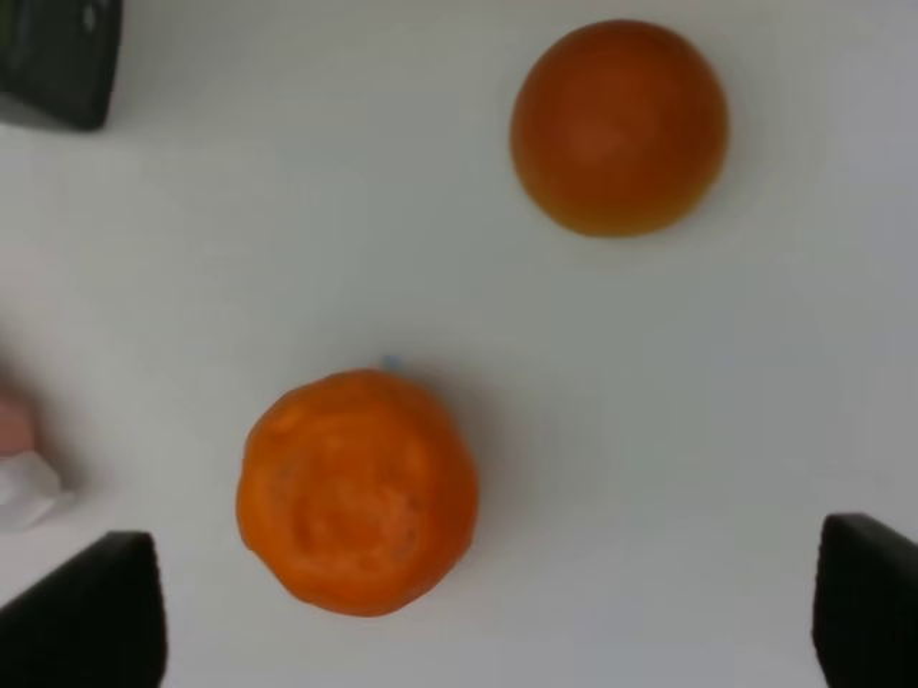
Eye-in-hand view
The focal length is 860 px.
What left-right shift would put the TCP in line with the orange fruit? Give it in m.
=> Roughly 0.033 m left.
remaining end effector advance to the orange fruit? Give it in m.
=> About 0.116 m.
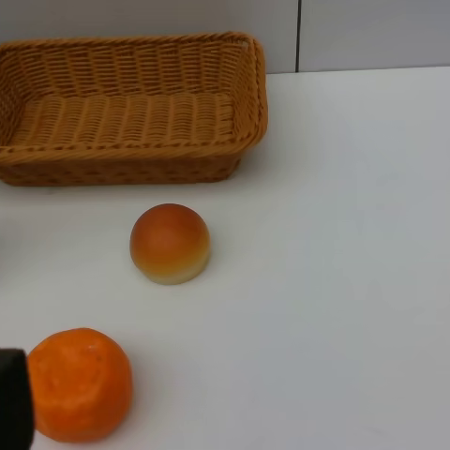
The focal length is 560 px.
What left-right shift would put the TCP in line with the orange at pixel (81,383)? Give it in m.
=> Roughly 0.096 m left.
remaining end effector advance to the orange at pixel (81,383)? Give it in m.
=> About 0.197 m.
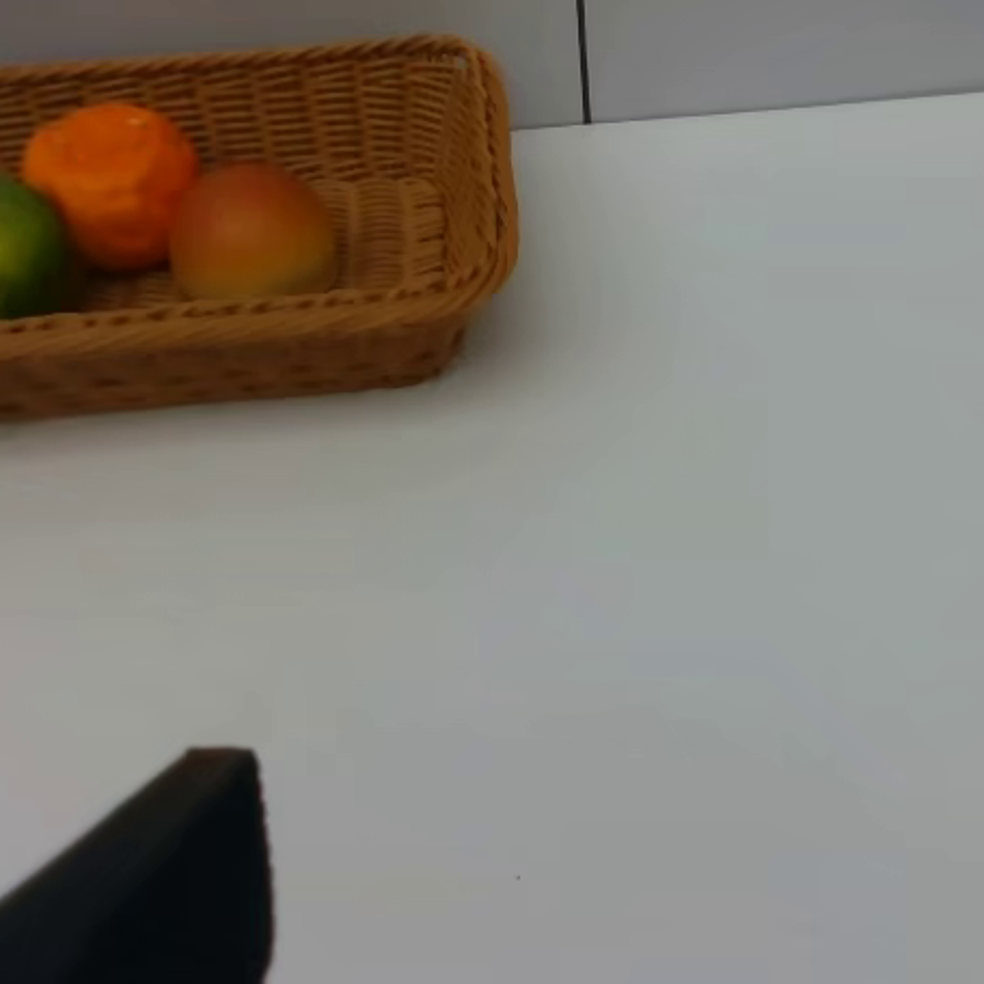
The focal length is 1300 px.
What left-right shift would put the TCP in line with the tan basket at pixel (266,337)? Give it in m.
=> Roughly 0.139 m left.
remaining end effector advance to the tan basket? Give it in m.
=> About 0.370 m.
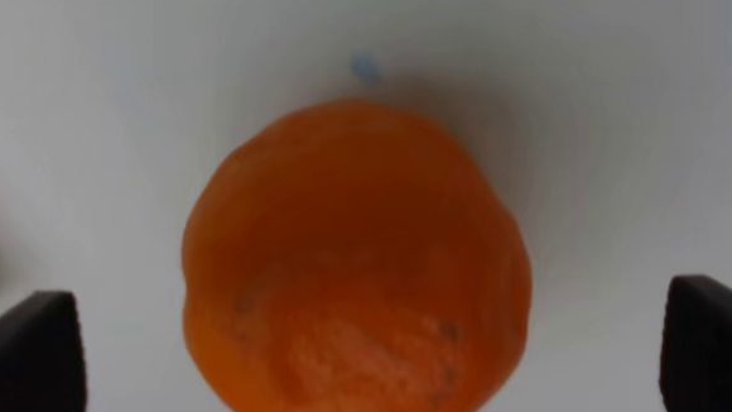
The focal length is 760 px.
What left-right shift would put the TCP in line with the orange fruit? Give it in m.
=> Roughly 0.003 m left.
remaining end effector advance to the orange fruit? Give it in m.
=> About 0.025 m.
